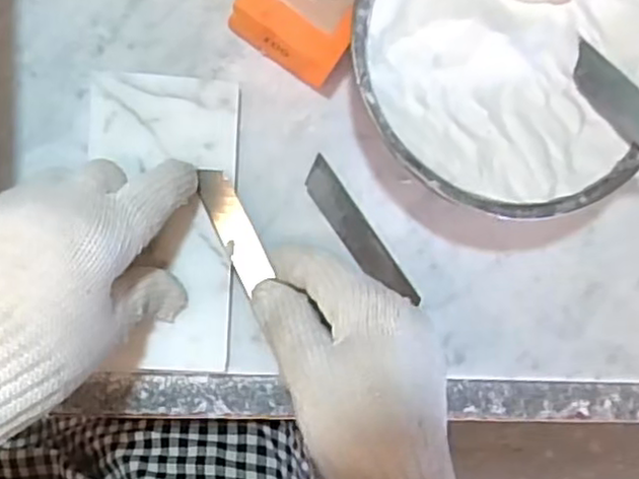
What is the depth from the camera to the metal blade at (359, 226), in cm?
38.2
